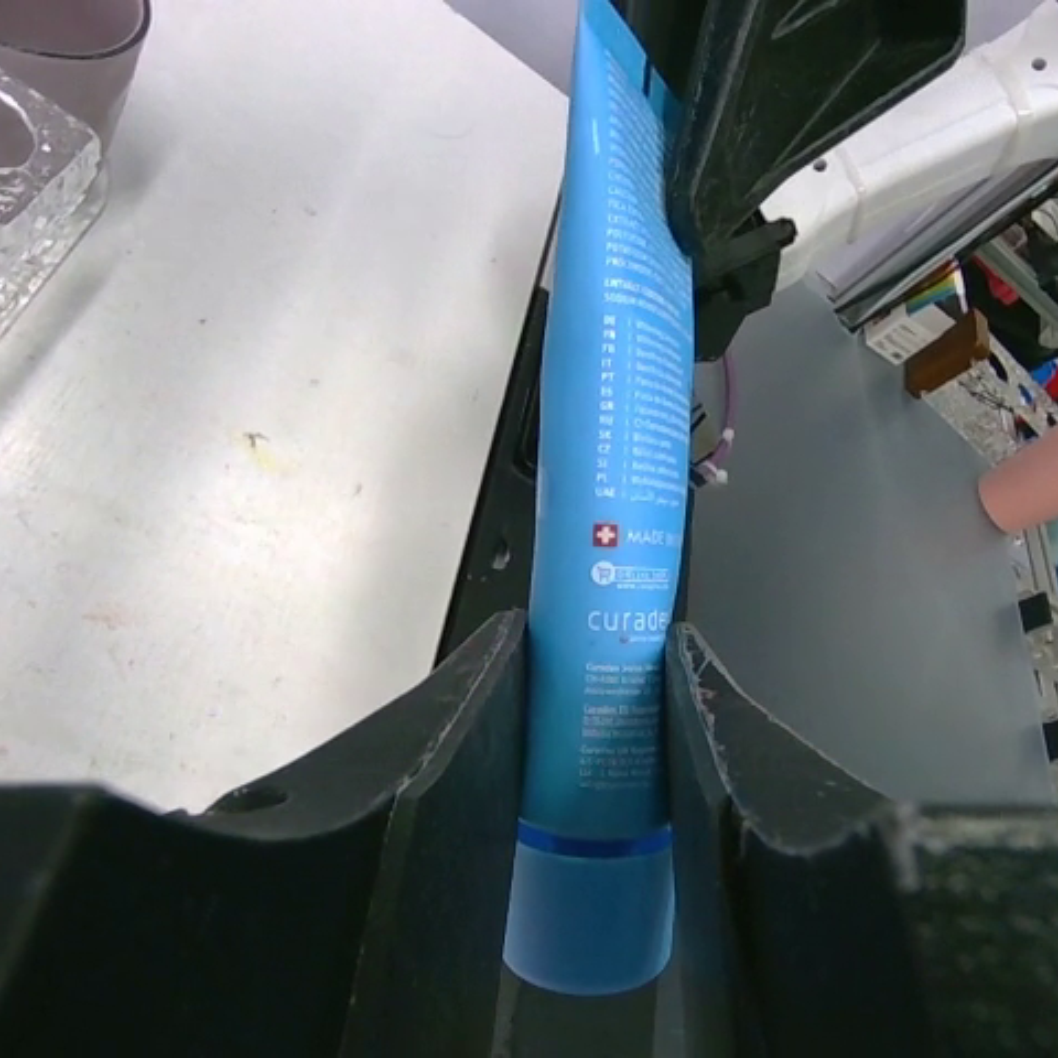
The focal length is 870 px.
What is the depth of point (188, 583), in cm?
33.2
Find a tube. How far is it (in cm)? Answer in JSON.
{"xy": [591, 891], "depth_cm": 12.9}
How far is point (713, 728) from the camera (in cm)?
9.5
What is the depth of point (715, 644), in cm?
50.1
